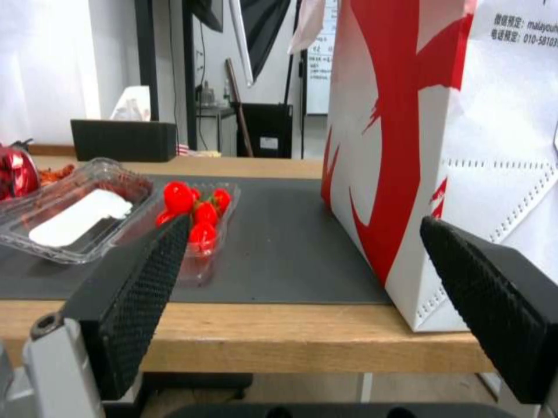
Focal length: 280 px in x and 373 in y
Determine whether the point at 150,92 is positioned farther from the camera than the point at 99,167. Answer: yes
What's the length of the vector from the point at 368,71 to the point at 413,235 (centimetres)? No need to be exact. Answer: 13 cm
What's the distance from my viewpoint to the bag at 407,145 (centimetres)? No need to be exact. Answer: 20 cm
